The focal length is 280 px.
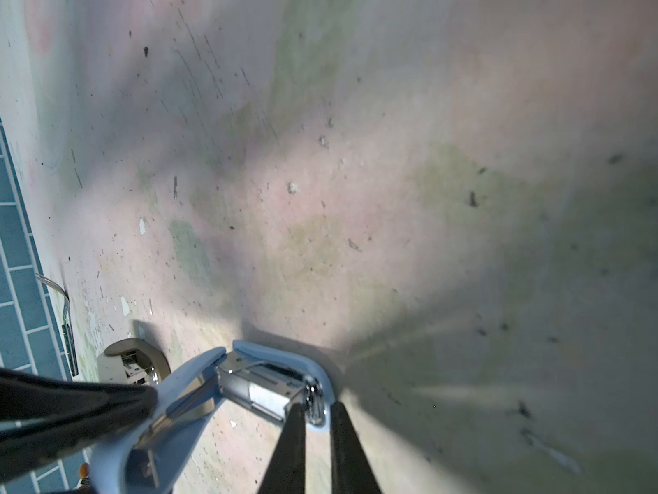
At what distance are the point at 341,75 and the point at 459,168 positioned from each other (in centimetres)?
4.3

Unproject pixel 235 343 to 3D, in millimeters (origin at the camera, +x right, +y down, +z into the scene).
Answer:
(-46, 44, 132)

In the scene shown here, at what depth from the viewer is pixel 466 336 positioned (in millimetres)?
75

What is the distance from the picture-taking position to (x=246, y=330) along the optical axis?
13.4cm

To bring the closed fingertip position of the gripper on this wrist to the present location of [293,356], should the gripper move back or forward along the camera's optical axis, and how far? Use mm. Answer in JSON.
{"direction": "forward", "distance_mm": 19}

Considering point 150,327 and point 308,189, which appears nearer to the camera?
point 308,189

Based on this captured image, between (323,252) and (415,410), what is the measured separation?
0.181 ft

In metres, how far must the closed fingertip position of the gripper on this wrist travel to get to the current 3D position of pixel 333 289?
0.041

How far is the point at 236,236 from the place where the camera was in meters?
0.127

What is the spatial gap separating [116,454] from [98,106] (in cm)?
22.6

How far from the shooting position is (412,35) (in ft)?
0.238

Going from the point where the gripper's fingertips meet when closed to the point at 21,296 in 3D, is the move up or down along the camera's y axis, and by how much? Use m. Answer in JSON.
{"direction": "down", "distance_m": 0.041}

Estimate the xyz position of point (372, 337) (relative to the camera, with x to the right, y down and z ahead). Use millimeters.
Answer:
(14, 28, 92)

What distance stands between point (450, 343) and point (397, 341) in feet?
0.051

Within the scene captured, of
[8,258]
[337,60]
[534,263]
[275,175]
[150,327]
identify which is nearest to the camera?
[534,263]

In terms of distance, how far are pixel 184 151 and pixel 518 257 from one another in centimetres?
14.8

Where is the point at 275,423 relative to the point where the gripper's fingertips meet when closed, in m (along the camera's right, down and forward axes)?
(-0.014, 0.009, 0.012)

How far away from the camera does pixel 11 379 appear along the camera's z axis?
0.074 meters

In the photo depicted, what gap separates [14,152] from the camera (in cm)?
48.2

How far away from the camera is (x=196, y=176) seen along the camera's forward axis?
0.139 meters

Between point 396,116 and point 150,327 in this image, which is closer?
point 396,116

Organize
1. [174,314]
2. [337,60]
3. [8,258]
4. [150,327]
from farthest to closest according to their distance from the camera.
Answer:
1. [8,258]
2. [150,327]
3. [174,314]
4. [337,60]

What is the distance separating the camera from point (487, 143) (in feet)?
0.218

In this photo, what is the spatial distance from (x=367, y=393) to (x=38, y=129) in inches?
18.83

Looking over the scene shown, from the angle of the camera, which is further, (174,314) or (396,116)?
(174,314)

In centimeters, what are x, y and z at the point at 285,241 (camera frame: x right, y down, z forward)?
(-1.7, -0.2, 10.8)

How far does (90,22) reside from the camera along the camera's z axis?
186 mm
